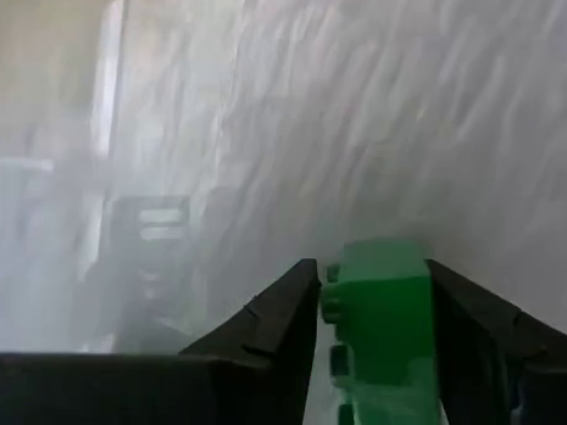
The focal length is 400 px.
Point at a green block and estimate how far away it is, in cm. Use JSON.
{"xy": [376, 301], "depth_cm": 8.3}
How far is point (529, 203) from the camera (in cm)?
12.1
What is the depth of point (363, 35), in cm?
10.7
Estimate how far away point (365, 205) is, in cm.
11.5
